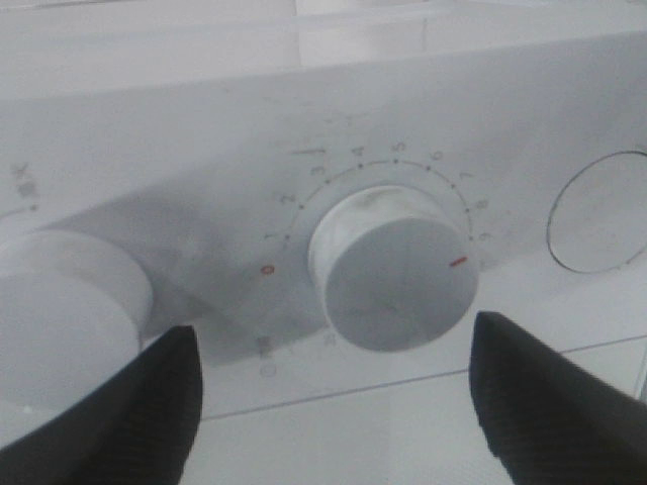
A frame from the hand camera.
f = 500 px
finger-to-round timer knob at (394, 268) gap ... 3 cm
